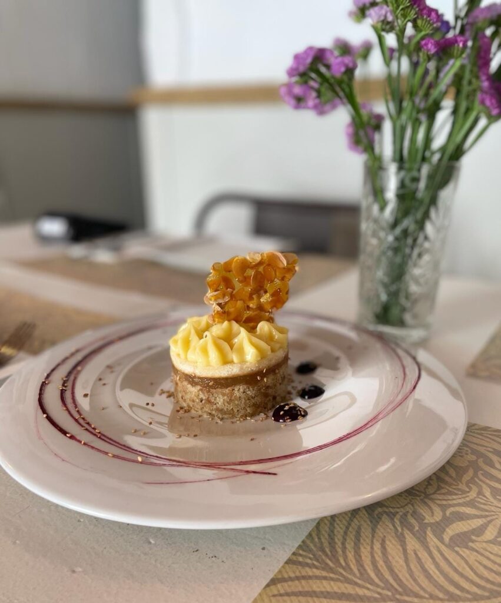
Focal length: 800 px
**Tell which of the glass vase and the layered mini cake is physically bigger.**
the glass vase

**How far would I have to move to get from the glass vase at (404,245) to the almond brittle shard at (250,286) in a straight line? Report lengths in centimeters. Roughly is fine.**
16 centimetres

**Does the width of the almond brittle shard exceed 10 centimetres? Reply YES or NO.**
NO

**Does a 14 centimetres opening suffice to grasp the layered mini cake across its width? Reply YES or NO.**
YES

